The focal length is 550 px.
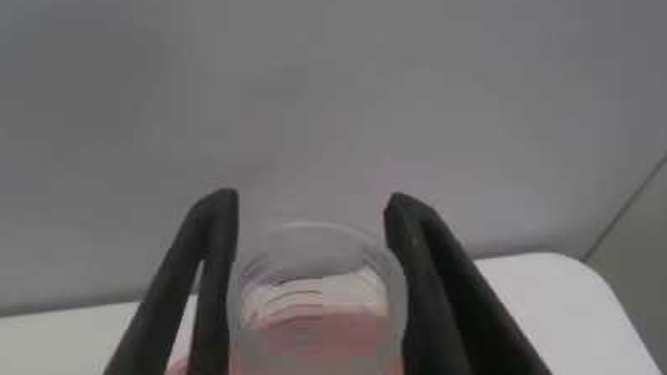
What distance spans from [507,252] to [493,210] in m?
0.04

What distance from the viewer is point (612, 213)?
303mm

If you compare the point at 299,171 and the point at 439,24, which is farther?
the point at 299,171

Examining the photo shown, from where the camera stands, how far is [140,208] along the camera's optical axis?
8.75 inches

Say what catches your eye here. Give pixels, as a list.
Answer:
- emptied glass test tube [309,365]

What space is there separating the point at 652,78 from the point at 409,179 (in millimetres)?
99

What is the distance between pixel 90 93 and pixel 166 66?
27 mm

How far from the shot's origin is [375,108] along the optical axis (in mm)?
211

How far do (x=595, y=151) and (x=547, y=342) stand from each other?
93 millimetres

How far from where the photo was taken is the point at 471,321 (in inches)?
3.57

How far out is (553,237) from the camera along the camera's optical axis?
1.012 ft

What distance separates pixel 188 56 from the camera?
0.17 meters

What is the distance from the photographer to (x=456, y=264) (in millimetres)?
100

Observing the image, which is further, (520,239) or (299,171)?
(520,239)

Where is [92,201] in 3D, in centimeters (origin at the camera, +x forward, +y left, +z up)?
(21.2, 9.8, -0.6)

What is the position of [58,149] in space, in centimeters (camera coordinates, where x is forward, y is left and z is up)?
(18.9, 9.9, 1.4)

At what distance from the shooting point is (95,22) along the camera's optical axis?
6.23 inches

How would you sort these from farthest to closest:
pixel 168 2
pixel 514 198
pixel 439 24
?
pixel 514 198, pixel 439 24, pixel 168 2
